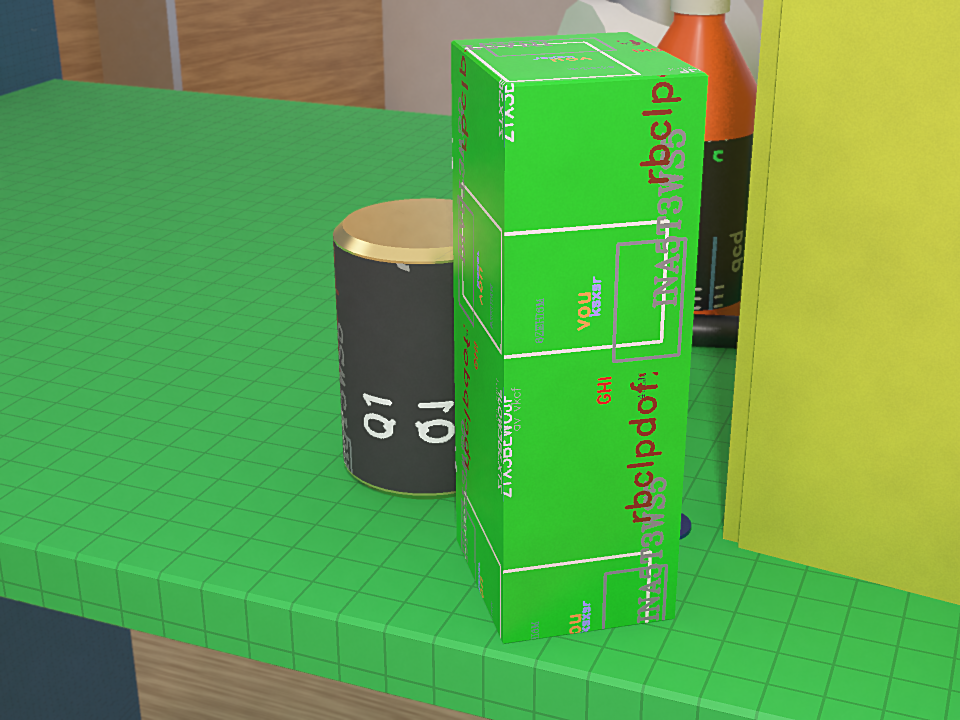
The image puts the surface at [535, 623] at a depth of 19.0 in.
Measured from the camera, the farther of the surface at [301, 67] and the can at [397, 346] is the surface at [301, 67].
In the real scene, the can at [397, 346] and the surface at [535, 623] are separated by 5.0 in, point to point.
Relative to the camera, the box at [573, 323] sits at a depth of 17.4 in.
